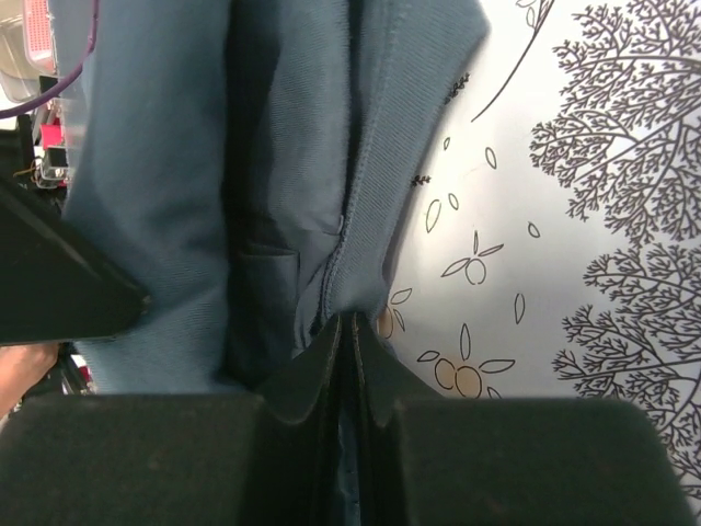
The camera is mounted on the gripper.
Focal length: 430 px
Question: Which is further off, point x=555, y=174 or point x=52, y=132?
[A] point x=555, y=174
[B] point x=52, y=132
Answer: [B]

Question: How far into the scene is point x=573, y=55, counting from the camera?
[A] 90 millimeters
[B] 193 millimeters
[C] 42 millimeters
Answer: [A]

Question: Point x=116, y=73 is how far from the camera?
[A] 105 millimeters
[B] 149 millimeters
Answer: [A]

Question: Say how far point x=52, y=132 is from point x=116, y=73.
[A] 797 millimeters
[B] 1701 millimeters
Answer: [A]

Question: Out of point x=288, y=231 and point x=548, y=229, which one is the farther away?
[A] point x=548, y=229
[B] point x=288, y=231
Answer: [B]

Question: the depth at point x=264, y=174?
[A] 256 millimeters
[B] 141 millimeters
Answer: [B]

